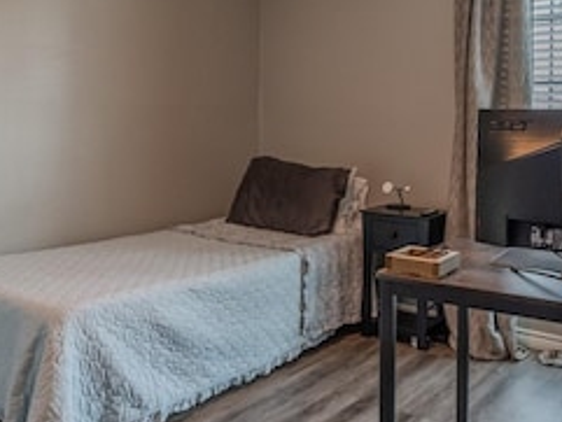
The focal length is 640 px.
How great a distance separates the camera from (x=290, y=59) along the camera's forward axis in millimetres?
4433

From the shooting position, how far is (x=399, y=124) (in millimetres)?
3964

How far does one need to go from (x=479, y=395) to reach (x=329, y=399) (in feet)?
2.27

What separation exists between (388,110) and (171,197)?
57.9 inches

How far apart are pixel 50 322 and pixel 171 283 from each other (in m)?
0.56

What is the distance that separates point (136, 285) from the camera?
8.64 feet

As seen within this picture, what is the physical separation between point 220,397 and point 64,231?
4.13 ft

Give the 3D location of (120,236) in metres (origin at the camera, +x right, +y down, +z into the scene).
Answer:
(-0.91, 0.14, 3.78)

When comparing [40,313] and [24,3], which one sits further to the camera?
[24,3]

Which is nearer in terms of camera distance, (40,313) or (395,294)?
(395,294)

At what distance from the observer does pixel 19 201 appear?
10.9ft

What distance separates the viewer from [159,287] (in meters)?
2.65

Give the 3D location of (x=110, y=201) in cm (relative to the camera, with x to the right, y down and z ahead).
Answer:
(-96, -6, 375)

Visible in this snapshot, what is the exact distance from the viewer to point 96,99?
11.9ft

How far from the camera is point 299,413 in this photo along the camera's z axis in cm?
282

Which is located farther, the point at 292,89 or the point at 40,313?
the point at 292,89

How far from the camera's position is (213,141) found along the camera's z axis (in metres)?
4.32

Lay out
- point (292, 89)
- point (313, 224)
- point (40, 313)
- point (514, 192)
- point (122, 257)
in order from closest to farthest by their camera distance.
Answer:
point (514, 192)
point (40, 313)
point (122, 257)
point (313, 224)
point (292, 89)

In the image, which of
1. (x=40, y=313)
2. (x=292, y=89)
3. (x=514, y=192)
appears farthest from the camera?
(x=292, y=89)

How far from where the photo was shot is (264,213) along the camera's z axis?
3954 mm

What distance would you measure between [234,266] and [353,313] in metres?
1.04

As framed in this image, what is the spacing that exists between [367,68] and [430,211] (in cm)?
103

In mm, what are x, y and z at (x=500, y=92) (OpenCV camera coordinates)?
(1235, -672, 3495)
